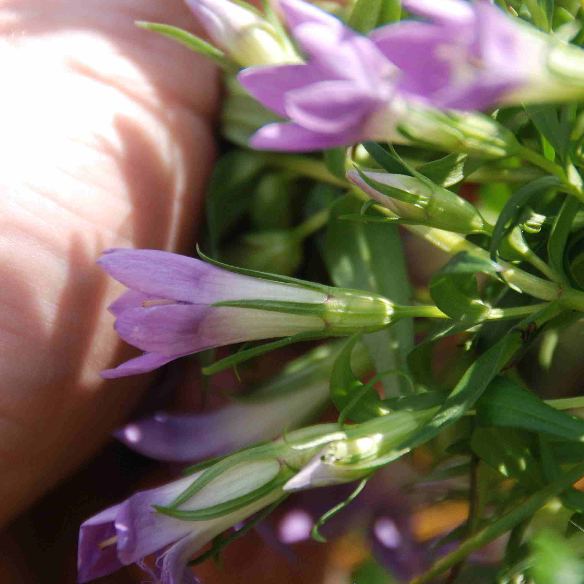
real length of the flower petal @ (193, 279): 2 centimetres
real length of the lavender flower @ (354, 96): 2 centimetres
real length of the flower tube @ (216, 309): 3 centimetres
